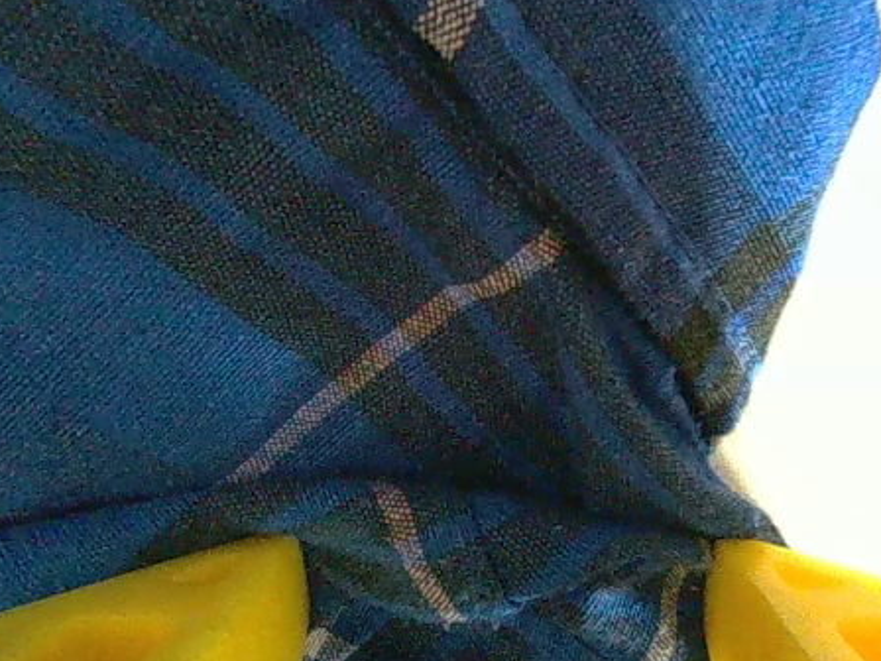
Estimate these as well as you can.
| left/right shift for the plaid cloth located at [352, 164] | Left by 1.5 cm |
